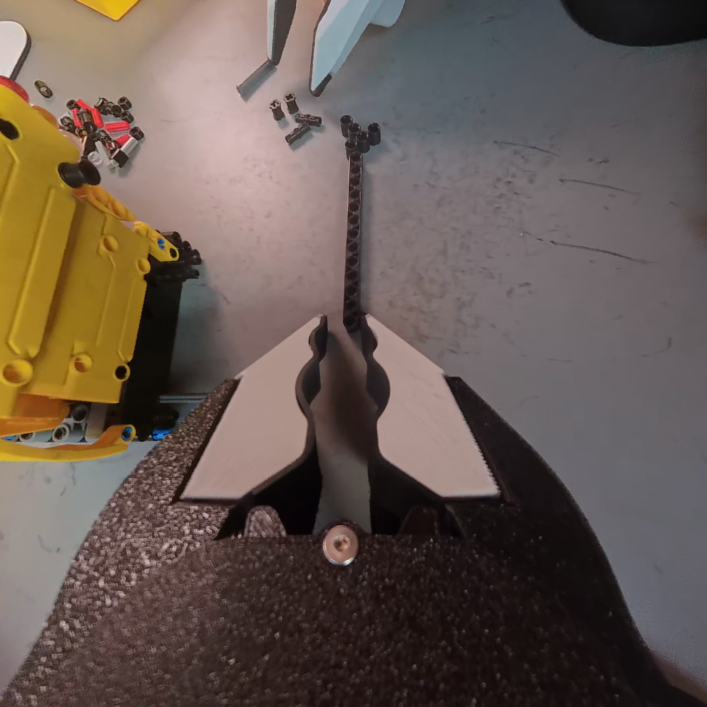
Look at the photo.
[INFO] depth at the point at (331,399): 14.9 centimetres.
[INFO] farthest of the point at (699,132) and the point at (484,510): The point at (699,132).
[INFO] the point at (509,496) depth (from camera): 6.5 centimetres.
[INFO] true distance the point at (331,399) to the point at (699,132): 23.1 centimetres.
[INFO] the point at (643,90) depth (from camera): 16.7 centimetres.
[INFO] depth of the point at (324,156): 18.2 centimetres.
